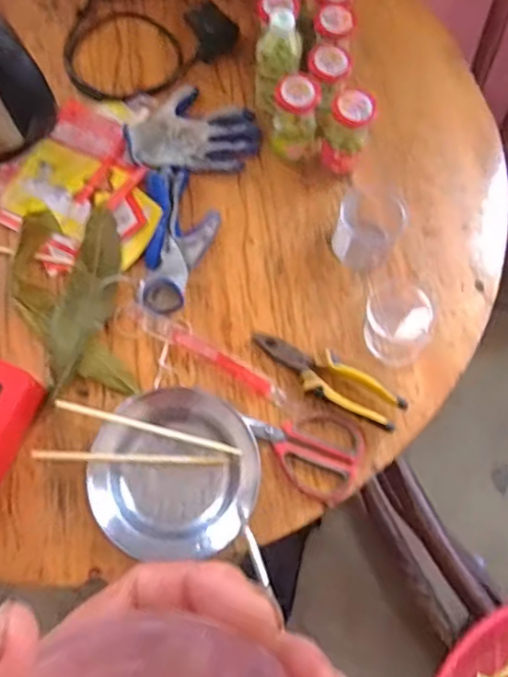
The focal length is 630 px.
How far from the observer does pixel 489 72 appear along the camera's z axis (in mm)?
1158

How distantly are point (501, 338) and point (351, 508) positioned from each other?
0.558m

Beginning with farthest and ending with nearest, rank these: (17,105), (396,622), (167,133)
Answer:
(396,622) > (167,133) > (17,105)

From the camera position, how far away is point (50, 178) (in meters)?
0.871

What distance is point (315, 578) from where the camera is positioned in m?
1.307

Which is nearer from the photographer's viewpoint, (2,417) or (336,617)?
(2,417)

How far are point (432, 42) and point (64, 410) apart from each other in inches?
31.47

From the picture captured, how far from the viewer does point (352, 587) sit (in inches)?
51.10

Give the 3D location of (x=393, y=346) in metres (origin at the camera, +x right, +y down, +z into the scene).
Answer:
(0.178, 0.009, 0.811)

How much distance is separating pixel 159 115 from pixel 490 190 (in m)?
0.488

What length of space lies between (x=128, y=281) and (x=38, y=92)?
27.0cm

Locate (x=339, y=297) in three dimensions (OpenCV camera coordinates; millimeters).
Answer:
(112, -55, 830)

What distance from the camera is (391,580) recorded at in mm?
1278

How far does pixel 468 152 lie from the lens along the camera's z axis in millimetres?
900

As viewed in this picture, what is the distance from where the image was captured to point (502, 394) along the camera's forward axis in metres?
1.395

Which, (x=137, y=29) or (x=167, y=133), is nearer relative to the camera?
(x=167, y=133)

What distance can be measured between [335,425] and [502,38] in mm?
826

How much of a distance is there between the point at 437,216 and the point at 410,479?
434 millimetres

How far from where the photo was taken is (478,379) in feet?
4.692

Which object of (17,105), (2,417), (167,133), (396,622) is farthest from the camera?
(396,622)

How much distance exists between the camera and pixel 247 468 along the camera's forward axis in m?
0.730

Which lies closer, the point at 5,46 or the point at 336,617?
the point at 5,46

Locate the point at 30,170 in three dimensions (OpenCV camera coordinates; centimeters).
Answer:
(-31.7, -23.9, 87.4)
